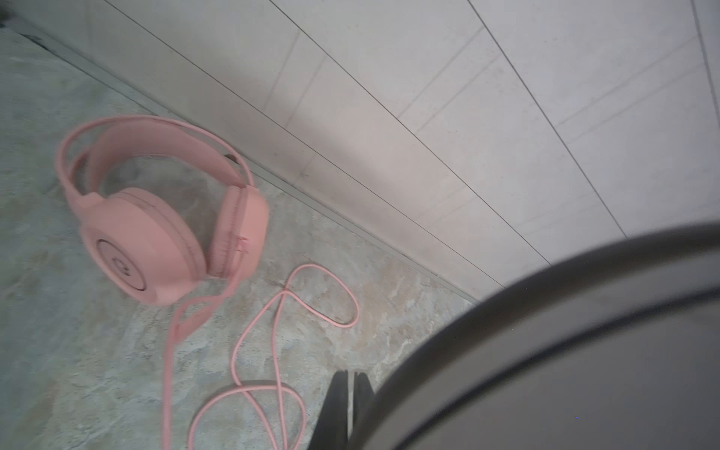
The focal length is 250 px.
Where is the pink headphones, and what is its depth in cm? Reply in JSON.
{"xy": [141, 242], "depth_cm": 19.8}
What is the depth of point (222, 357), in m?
0.281
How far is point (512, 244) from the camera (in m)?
0.552
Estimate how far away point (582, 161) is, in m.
0.383
